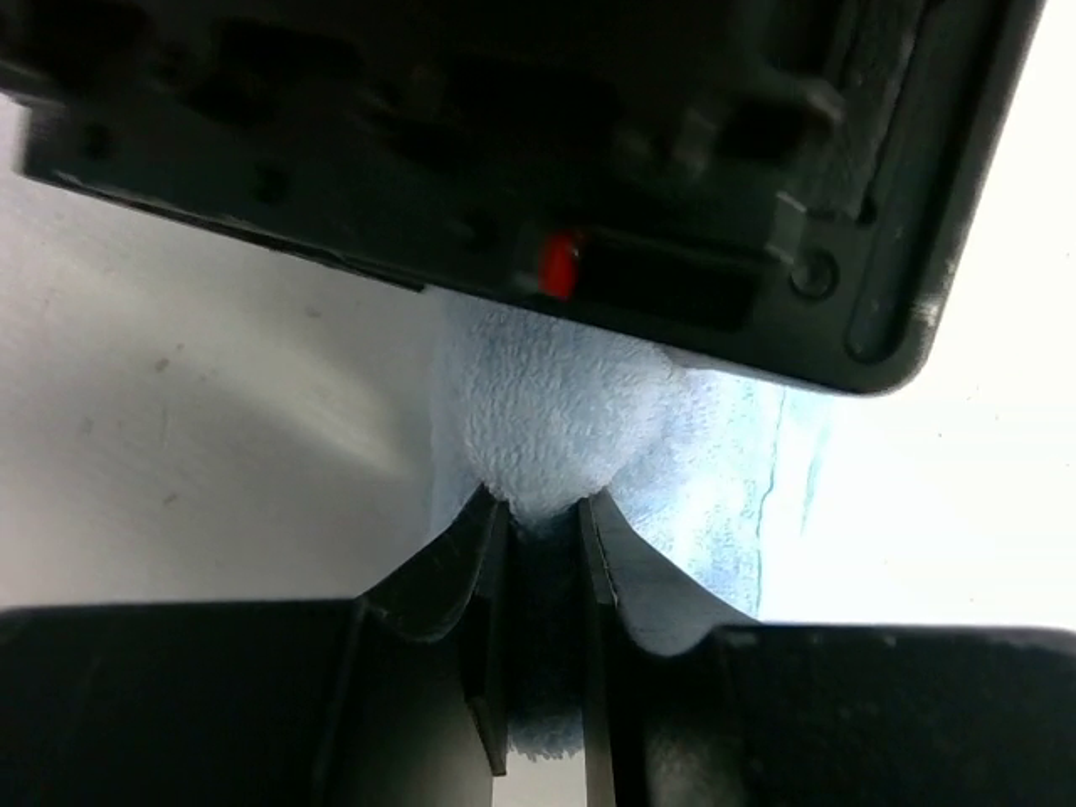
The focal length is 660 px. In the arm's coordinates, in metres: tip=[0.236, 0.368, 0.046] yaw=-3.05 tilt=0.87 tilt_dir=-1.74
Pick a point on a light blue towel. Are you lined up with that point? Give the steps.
Light blue towel: at (553, 419)
Spot straight below the gripper: (545, 493)
Error right in the image ≈ -0.007 m
Error up in the image ≈ 0.018 m
Image right, in the arm's axes = (cos(yaw), sin(yaw)) = (cos(-3.05), sin(-3.05)) = (-0.996, -0.091)
Image up, in the arm's axes = (-sin(yaw), cos(yaw)) = (0.091, -0.996)
Move = error right × image right + error up × image up = -0.007 × (-0.996, -0.091) + 0.018 × (0.091, -0.996) = (0.009, -0.017) m
Target = tip + move = (0.236, 0.368) + (0.009, -0.017) = (0.245, 0.351) m
Distance to move = √(0.009² + (-0.017)²) = 0.019 m
Lined up (within 0.02 m)? 0.019 < 0.02, so yes
